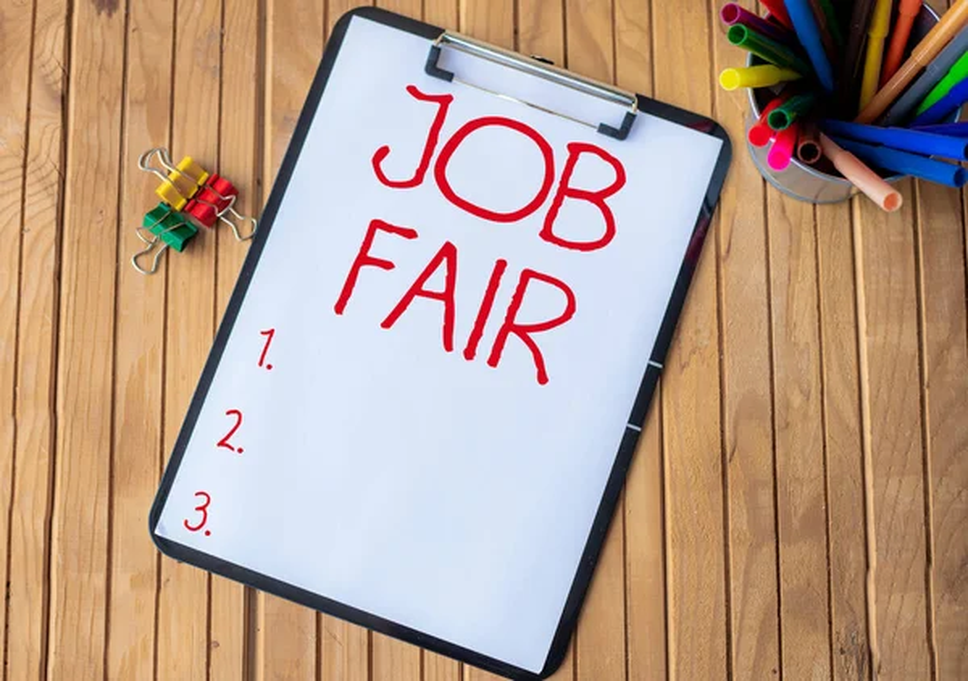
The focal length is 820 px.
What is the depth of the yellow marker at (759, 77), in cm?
43.3
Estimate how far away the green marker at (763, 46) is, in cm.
43.5
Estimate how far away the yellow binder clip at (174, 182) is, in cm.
53.4
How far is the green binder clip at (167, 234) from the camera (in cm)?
53.2
